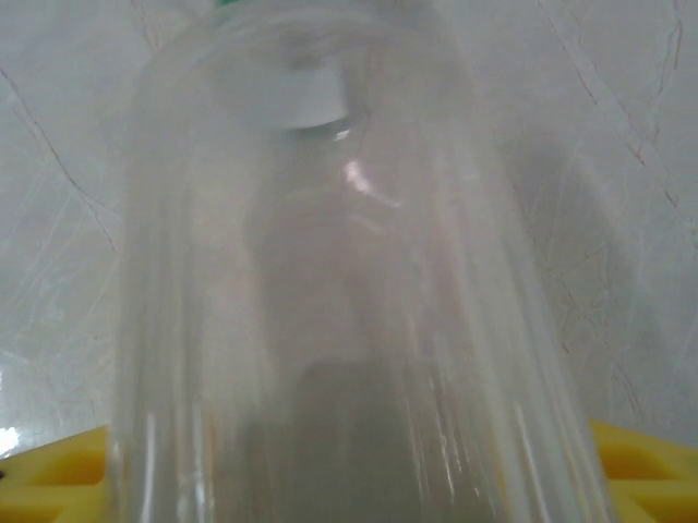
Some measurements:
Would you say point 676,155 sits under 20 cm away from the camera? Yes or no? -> yes
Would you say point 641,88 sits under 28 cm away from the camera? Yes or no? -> yes
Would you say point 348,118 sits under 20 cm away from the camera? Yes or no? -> yes
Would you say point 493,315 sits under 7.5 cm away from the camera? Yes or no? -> no
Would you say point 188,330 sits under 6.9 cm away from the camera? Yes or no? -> no
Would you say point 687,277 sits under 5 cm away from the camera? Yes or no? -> no
